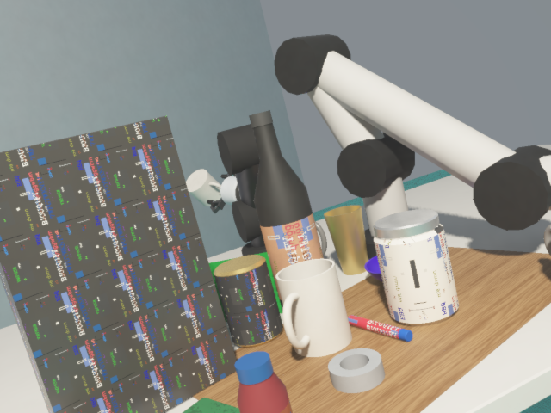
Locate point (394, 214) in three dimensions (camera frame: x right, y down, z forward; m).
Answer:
(0.158, 0.011, 0.677)

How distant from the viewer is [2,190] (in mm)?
489

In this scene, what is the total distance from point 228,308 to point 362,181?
35.3 cm

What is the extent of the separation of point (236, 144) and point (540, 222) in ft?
1.881

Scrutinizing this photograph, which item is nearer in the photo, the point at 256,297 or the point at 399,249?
the point at 399,249

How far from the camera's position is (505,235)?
2.904ft

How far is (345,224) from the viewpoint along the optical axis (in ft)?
2.805

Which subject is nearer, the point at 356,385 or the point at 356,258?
the point at 356,385

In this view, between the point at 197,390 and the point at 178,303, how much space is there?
0.355ft

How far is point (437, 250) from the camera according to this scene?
0.614 meters

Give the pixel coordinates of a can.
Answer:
[249, 300]

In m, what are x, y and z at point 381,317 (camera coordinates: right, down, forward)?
(0.142, 0.148, 0.685)

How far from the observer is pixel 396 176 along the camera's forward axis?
2.967 ft

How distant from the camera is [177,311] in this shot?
59.2cm

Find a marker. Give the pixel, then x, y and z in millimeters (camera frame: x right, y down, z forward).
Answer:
(380, 328), at (130, 150, 630)

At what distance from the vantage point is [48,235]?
0.512 meters

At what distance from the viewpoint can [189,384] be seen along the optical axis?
600 millimetres

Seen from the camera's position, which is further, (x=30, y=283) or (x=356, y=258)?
(x=356, y=258)

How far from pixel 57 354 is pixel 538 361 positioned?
1.571ft

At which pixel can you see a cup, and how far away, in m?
(348,237), 0.861 m
